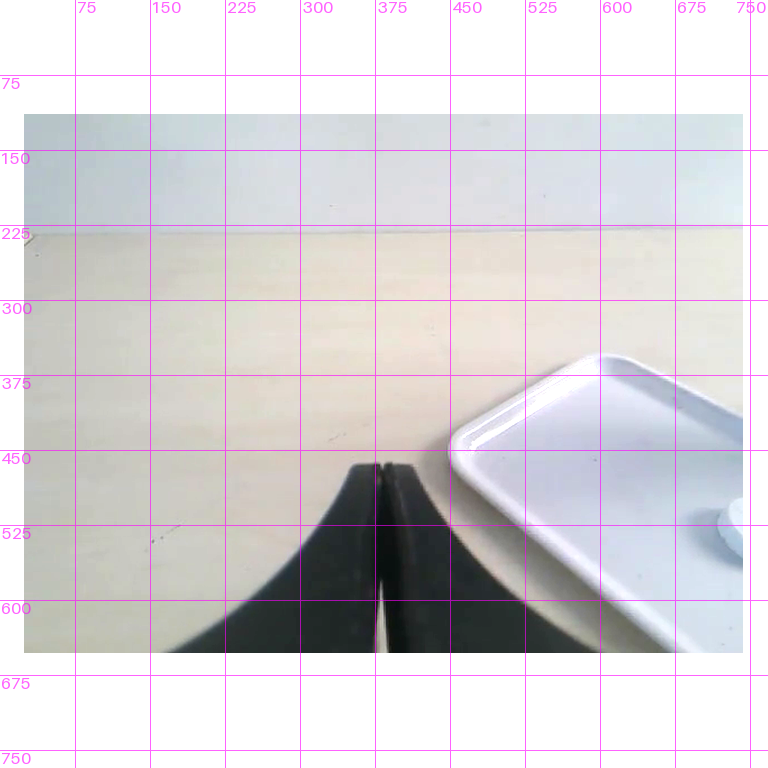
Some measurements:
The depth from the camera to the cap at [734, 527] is 11.7 inches.
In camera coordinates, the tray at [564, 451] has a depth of 14.5 inches.
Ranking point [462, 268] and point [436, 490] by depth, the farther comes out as point [462, 268].
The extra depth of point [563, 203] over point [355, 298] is 4.9 inches.
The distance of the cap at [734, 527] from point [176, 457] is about 13.0 inches.
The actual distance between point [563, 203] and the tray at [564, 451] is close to 15.6 inches.
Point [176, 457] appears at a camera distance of 14.4 inches.
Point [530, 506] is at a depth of 13.0 inches.
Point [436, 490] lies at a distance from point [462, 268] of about 12.4 inches.
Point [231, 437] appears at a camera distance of 14.9 inches.
